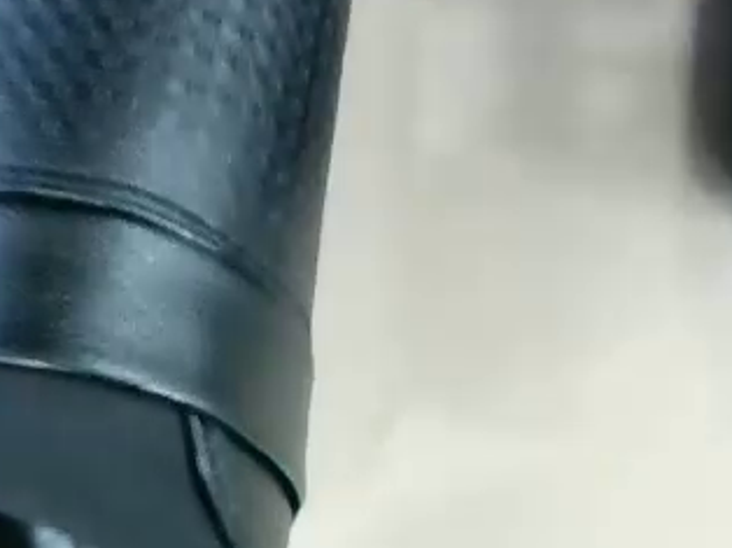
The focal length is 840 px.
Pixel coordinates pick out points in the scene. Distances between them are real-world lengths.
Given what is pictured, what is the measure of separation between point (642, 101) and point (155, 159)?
0.676 feet

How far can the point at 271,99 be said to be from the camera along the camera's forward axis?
115 millimetres

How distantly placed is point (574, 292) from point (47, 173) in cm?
21.5

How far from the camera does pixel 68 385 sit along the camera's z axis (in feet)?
0.297

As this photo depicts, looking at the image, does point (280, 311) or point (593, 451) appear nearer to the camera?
point (280, 311)

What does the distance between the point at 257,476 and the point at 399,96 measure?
7.27 inches

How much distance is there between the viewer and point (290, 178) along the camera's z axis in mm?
116

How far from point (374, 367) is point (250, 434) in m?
0.189

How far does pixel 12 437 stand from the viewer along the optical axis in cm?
8.6

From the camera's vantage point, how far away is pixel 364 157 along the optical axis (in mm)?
272

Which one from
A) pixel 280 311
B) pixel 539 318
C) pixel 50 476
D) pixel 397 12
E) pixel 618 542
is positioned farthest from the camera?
pixel 618 542

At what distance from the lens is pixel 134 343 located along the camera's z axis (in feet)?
0.309

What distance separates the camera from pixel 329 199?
0.902 feet

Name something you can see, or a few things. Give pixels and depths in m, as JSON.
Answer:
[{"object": "shoe", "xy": [108, 169], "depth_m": 0.100}]

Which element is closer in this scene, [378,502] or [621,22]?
[621,22]

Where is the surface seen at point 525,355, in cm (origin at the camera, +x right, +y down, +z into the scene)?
(5.5, 2.7, 28.8)

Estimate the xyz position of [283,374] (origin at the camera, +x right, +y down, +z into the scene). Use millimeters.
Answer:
(-11, 13, 110)

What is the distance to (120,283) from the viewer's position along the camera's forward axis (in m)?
0.096
